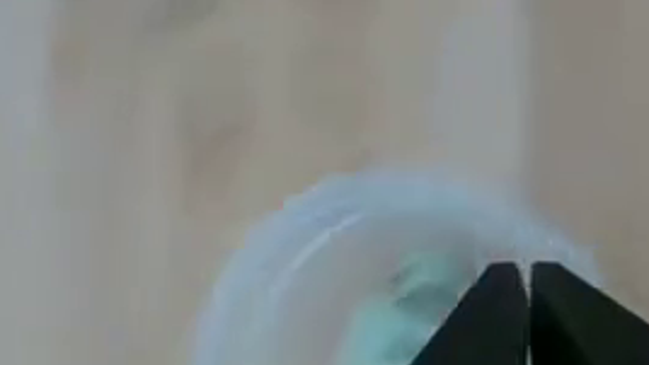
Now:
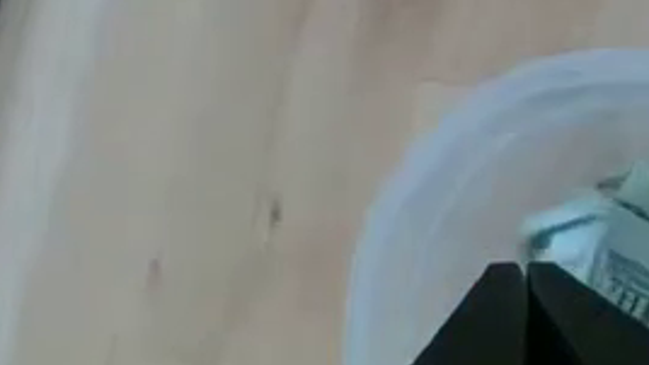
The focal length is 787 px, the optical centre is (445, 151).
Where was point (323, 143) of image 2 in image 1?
[166, 280]
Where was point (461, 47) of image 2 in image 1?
[266, 171]
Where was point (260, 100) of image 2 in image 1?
[104, 252]
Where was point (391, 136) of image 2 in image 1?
[223, 261]
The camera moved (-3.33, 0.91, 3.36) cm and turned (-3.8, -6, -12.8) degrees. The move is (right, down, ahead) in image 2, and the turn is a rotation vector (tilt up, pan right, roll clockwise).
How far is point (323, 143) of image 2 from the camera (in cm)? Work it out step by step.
Match in image 1: (166, 280)
Lens distortion: small
With the camera's turn undone = (166, 280) rotated by (3.8, 6, 12.8) degrees = (242, 171)
Disparity in x = 242 - 323 = -81 px
Pixels from centre = 242 - 445 = -203 px
Depth = (focal length * move right - pixels from centre * move ahead) / disparity = (787 * (-3.33) - (-203) * 3.36) / (-81) = (-2620.71 - (-682.08)) / (-81) = -1938.63 / (-81) = 23.9 cm
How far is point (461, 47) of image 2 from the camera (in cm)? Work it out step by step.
Match in image 1: (266, 171)
Lens distortion: small
With the camera's turn undone = (266, 171) rotated by (3.8, 6, 12.8) degrees = (356, 89)
Disparity in x = 356 - 461 = -105 px
Pixels from centre = 356 - 445 = -89 px
Depth = (focal length * move right - pixels from centre * move ahead) / disparity = (787 * (-3.33) - (-89) * 3.36) / (-105) = (-2620.71 - (-299.04)) / (-105) = -2321.67 / (-105) = 22.1 cm
